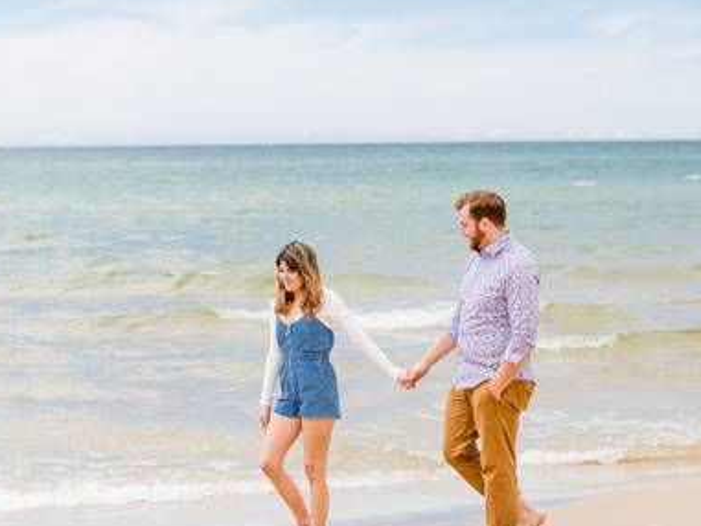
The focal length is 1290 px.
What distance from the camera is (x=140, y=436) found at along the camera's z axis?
12.1 metres

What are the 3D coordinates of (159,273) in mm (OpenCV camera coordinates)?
(-3928, 210, 26381)

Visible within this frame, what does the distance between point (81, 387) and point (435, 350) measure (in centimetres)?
847

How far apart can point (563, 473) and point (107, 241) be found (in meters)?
25.8

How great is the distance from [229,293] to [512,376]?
17670 mm

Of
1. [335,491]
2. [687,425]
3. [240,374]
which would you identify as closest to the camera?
[335,491]

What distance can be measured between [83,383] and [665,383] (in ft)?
21.9

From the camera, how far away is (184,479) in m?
10.6

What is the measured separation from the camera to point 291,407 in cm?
747

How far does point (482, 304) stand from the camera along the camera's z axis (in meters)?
6.62

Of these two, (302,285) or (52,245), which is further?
(52,245)

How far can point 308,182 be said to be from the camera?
75851 millimetres

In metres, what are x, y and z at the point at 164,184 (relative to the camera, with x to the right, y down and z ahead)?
(-10.69, -4.49, 73.96)

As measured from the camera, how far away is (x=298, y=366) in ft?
24.2

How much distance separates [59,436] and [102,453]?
757 mm

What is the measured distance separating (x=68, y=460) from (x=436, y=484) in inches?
132

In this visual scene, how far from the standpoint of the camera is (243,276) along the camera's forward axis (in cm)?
2606

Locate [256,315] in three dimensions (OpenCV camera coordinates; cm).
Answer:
(-150, 84, 2049)

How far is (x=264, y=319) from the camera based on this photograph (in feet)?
66.4

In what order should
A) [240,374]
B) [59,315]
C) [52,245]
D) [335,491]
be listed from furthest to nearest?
[52,245] → [59,315] → [240,374] → [335,491]

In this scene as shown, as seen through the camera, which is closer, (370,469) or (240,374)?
(370,469)

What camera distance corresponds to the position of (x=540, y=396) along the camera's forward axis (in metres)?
14.0

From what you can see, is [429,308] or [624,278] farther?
[624,278]
